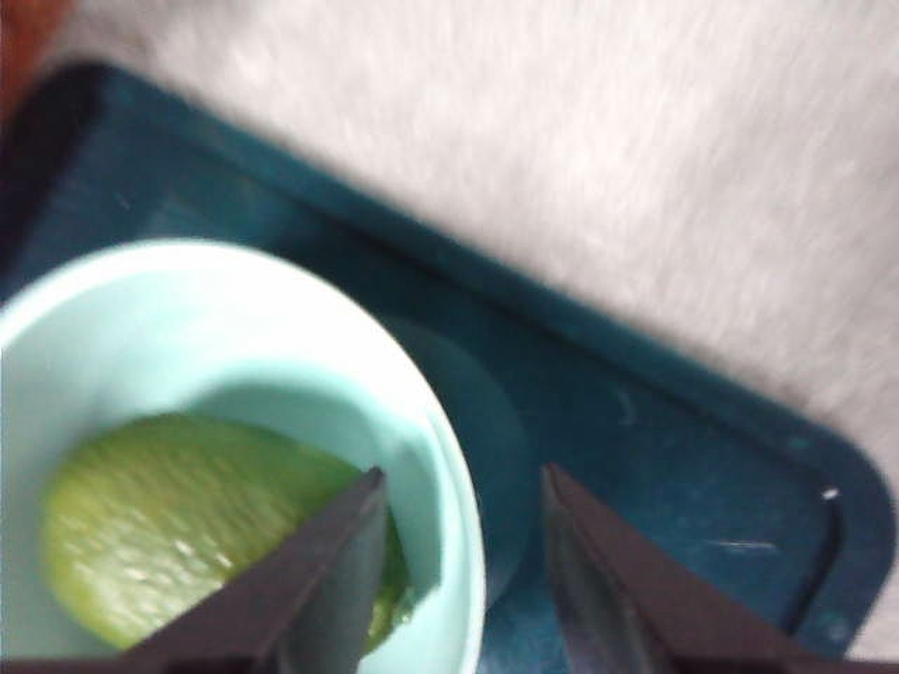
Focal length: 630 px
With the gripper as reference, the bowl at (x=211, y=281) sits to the left.
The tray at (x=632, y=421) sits 5.8 centimeters from the gripper's fingertips.
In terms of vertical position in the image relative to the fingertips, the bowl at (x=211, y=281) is further up.
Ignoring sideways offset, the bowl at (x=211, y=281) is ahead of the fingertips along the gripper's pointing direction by 2.1 centimeters.
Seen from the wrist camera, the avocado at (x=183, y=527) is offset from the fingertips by 5.5 centimeters to the left.
